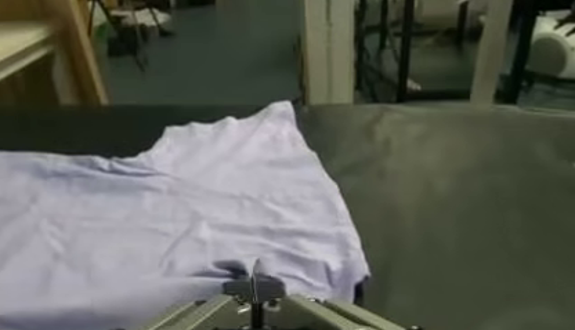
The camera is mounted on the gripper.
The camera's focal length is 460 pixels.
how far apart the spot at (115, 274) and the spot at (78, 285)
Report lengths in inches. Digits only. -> 1.1
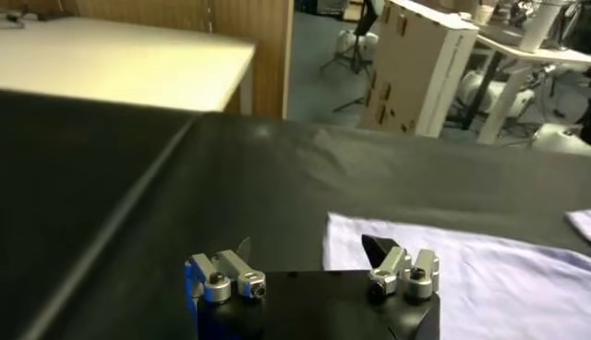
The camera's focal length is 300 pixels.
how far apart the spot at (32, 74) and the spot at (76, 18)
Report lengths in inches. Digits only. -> 22.7
